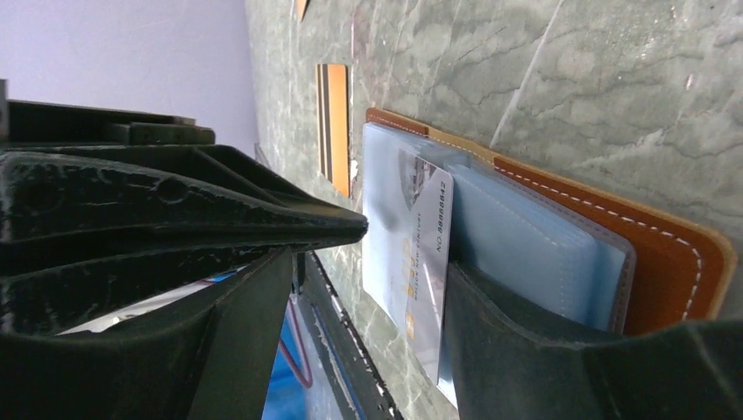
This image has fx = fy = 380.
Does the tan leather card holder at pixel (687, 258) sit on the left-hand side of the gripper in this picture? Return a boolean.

false

